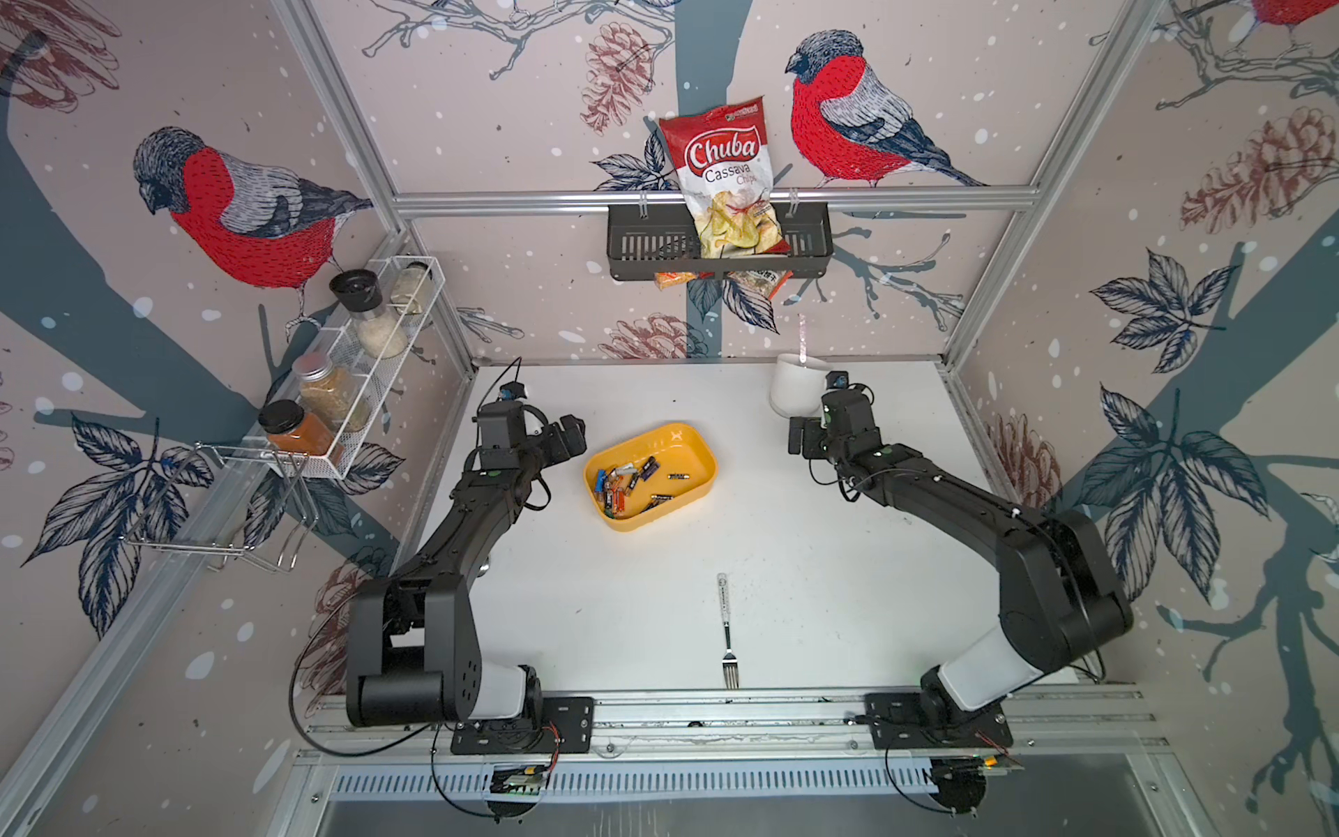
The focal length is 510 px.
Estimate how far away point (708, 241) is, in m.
0.90
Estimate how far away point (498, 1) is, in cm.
74.9
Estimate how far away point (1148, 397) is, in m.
0.75
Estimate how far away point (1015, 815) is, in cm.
68.2
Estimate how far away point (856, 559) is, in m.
0.91
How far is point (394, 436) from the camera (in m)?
0.99
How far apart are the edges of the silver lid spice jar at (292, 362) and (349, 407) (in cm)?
8.2
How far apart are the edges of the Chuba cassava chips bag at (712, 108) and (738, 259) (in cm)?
24.7
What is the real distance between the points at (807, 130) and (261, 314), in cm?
89.9
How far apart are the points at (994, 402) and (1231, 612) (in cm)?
55.4
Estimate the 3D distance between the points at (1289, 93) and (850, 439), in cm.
61.2
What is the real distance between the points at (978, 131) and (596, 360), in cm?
91.1
